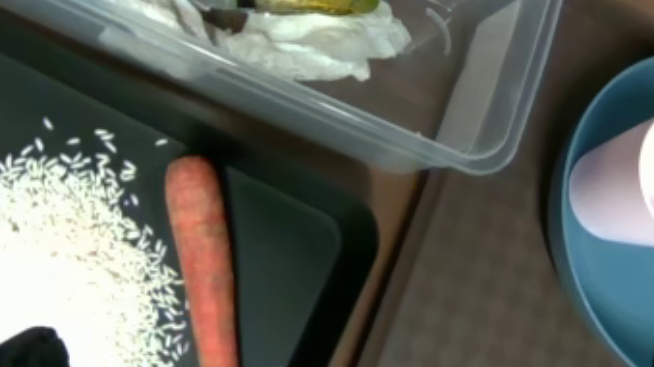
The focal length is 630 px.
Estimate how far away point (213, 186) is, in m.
0.315
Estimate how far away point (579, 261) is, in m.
0.378
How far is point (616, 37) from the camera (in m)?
0.425
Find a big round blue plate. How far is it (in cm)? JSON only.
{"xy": [635, 298], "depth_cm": 38.6}
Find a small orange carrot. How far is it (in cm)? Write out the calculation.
Position in the image: (193, 194)
Opposite edges: (188, 294), (234, 286)
Apparent size = √((234 - 188)² + (294 - 286)²) = 47 px
Actual size ≈ 2.2 cm
Distance from the camera = focal length · actual size / apparent size = 630 · 2.2 / 47 = 29.5 cm
